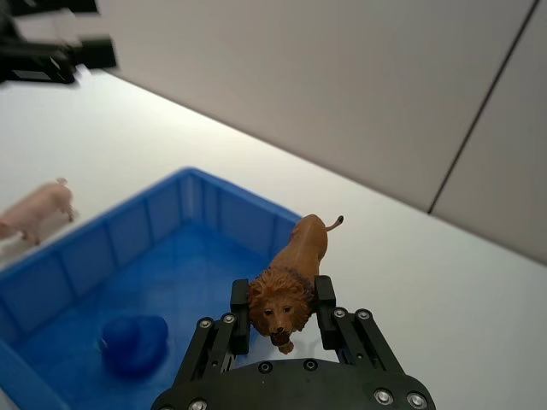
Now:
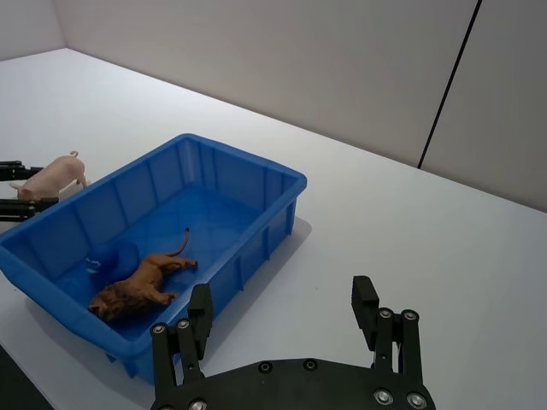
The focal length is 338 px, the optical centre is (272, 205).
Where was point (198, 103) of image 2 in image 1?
[199, 125]
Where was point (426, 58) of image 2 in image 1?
[448, 105]
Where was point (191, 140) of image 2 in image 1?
[195, 176]
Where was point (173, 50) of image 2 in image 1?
[177, 68]
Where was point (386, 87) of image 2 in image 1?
[402, 129]
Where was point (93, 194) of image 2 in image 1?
[82, 238]
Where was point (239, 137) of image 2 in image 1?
[242, 167]
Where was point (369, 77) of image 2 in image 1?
[384, 117]
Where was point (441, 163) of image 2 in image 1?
[453, 210]
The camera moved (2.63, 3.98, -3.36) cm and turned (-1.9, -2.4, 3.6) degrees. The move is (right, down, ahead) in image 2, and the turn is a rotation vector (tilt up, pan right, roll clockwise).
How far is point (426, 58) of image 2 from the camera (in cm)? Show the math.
Match in image 1: (448, 105)
Lens distortion: small
With the camera's turn undone = (448, 105) rotated by (1.9, 2.4, -3.6) degrees = (461, 78)
Shift in x = 461 − 426 = 35 px
Pixels from centre = 461 − 272 = 189 px
Depth = (focal length × move right − pixels from centre × move ahead) / shift = (338 × 2.63 − 189 × (-3.36)) / 35 = (888.94 − (-635.04)) / 35 = 1523.98 / 35 = 43.5 cm
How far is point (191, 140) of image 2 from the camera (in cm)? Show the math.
Match in image 1: (195, 176)
Lens distortion: small
With the camera's turn undone = (195, 176) rotated by (1.9, 2.4, -3.6) degrees = (208, 169)
Shift in y = 169 − 140 = 29 px
Pixels from centre = 169 − 205 = -36 px
Depth = (focal length × move down − pixels from centre × move ahead) / shift = (338 × 3.98 − (-36) × (-3.36)) / 29 = (1345.24 − 120.96) / 29 = 1224.28 / 29 = 42.2 cm
